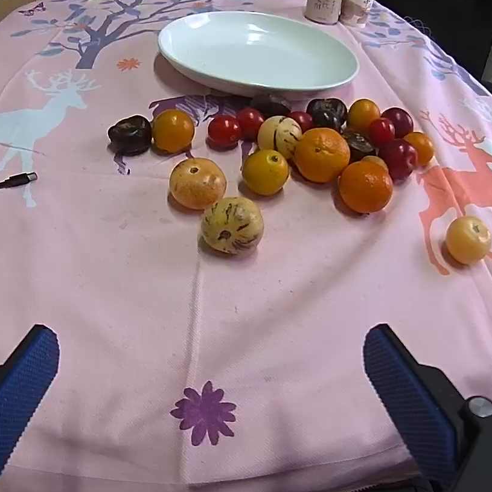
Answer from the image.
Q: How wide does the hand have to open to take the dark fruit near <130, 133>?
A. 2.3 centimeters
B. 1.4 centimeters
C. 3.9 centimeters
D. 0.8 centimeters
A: C. 3.9 centimeters
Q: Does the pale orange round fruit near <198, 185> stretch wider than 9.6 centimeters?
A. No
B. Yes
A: A. No
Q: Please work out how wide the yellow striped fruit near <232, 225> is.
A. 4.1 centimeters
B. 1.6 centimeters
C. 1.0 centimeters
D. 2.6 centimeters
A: A. 4.1 centimeters
